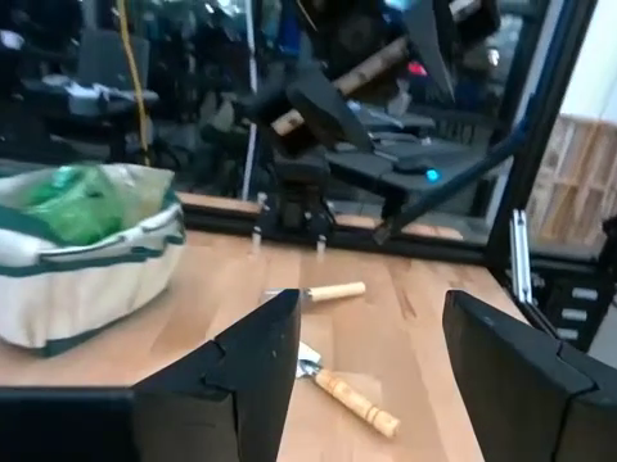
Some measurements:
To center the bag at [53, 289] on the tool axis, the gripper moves 256 millimetres left and 113 millimetres down.
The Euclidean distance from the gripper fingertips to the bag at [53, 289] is 360 millimetres.
